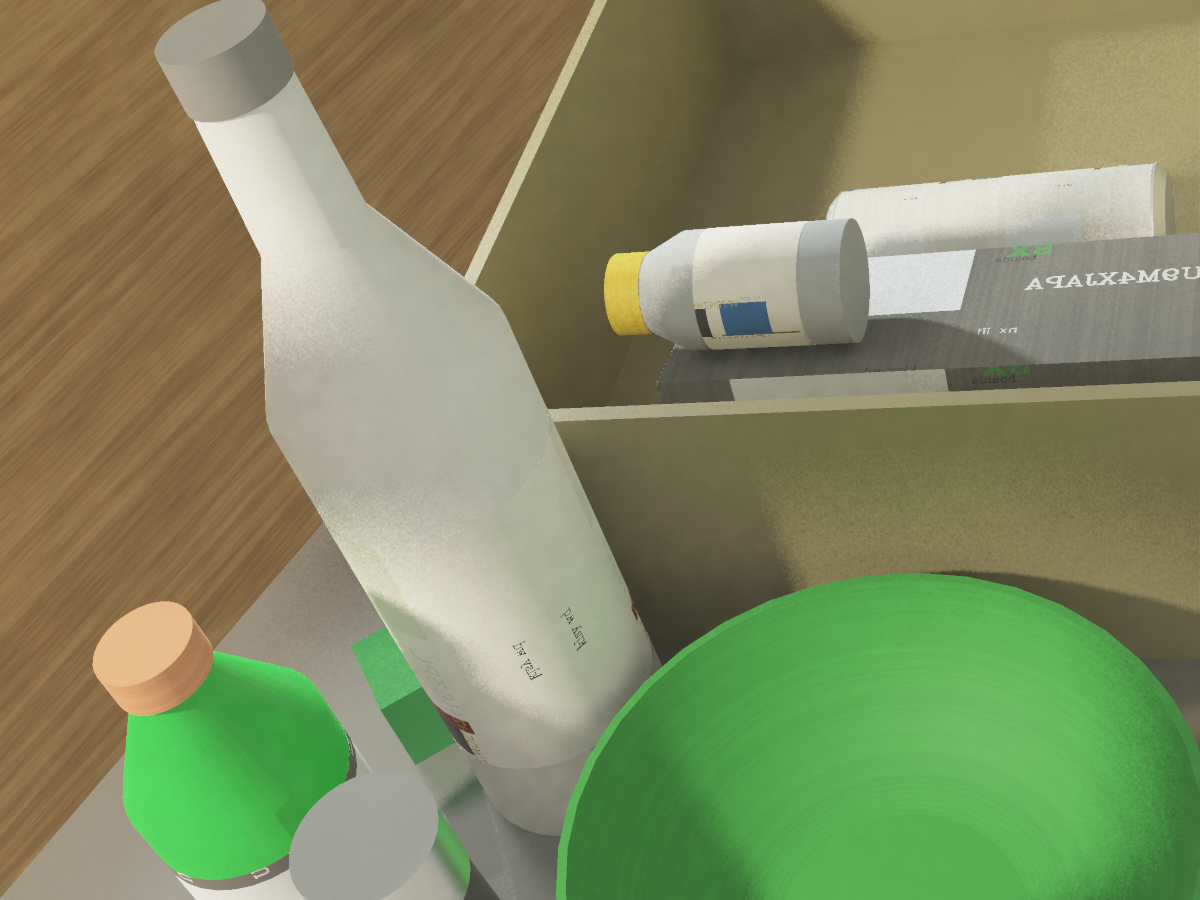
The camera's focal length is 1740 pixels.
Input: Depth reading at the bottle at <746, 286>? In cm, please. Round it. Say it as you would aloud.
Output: sixty centimetres
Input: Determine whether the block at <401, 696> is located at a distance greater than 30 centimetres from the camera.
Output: yes
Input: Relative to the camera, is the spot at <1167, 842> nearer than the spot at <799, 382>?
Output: yes
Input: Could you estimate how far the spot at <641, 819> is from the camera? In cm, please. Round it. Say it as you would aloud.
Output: fifty-five centimetres
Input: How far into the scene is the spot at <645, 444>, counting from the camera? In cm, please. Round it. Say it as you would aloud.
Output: fifty-seven centimetres
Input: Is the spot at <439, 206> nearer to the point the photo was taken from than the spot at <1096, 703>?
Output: no
